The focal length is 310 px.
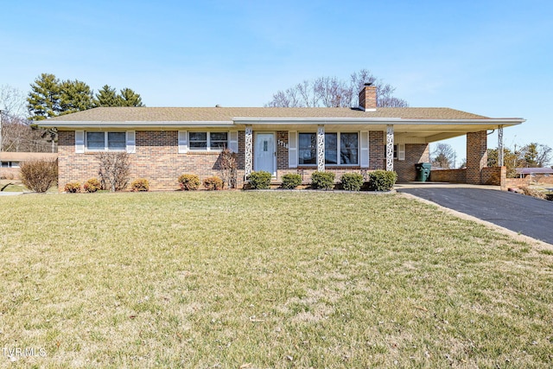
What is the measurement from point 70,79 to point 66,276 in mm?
41766

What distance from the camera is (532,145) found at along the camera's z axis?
30250 mm

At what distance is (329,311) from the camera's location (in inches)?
119

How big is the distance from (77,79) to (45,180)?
95.6ft

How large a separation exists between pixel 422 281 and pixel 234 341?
2.43 metres

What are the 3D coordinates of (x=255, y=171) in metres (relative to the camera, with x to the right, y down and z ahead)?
(-0.89, -0.55, 13.27)

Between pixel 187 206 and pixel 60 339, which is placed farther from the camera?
pixel 187 206

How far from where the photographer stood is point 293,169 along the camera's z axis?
14133 mm

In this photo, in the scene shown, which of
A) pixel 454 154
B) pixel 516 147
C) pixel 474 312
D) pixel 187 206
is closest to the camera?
pixel 474 312

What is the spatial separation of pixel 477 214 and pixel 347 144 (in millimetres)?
7617

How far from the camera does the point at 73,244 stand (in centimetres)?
502

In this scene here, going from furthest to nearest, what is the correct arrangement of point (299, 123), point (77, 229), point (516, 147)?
point (516, 147) > point (299, 123) > point (77, 229)

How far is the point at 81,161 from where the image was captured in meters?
13.7

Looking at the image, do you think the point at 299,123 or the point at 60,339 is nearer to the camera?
the point at 60,339

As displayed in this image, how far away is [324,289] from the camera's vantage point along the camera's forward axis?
3.54 m

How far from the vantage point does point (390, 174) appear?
11.9 m

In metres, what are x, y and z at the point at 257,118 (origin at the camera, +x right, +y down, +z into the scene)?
(-0.77, -2.58, 12.37)

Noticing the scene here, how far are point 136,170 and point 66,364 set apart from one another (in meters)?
12.7

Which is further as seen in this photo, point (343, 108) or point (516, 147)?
point (516, 147)

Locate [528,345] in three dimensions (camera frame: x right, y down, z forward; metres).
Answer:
(1.99, 1.27, 2.48)

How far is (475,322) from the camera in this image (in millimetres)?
2824

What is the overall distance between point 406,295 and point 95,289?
3.38 m

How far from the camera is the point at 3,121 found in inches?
1422
